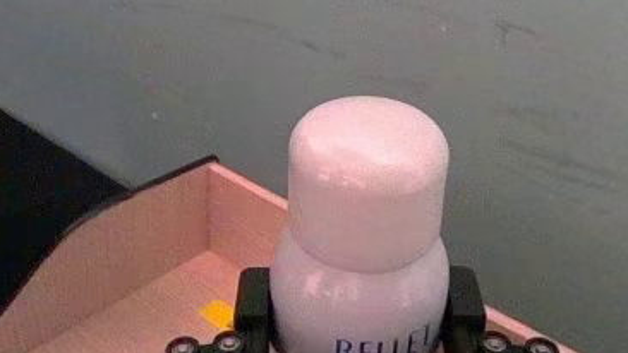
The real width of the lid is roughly 3.2 centimeters.
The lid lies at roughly 13.4 centimeters from the camera.
